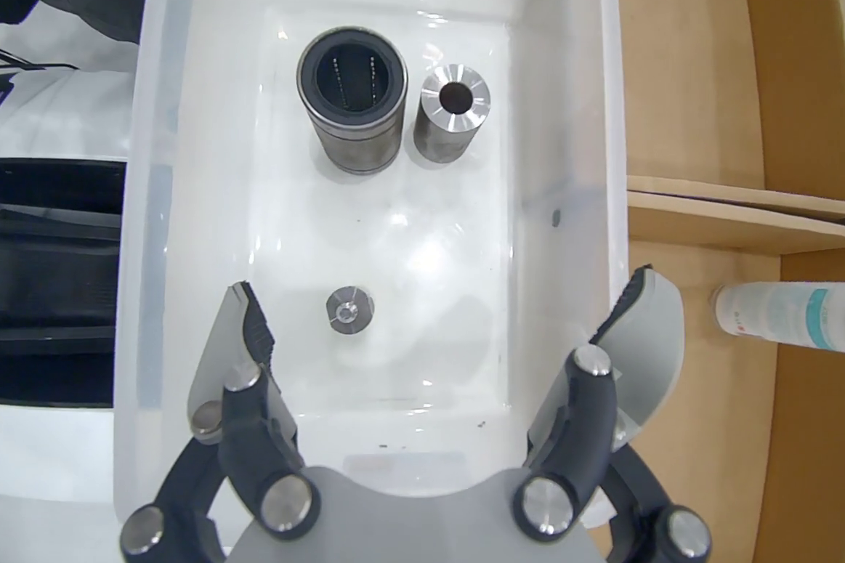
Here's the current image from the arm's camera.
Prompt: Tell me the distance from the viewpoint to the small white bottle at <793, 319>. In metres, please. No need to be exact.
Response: 0.19

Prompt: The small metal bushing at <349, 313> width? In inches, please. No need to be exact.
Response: 1

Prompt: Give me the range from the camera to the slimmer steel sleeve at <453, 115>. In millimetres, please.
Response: 183

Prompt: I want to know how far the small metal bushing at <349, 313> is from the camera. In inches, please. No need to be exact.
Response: 7

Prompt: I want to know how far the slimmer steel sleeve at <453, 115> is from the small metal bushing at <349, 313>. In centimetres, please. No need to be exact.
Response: 12

